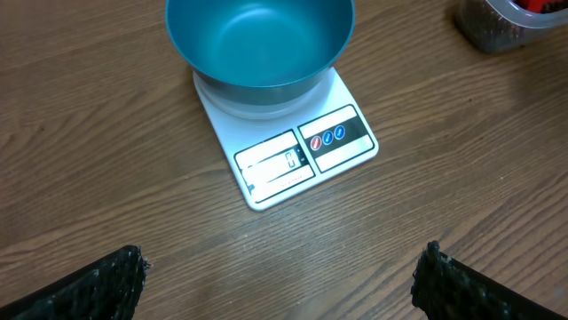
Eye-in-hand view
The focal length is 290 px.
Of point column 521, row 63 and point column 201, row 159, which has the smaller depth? point column 201, row 159
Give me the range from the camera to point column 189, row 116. 32.8 cm
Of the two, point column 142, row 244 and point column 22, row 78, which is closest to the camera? point column 142, row 244
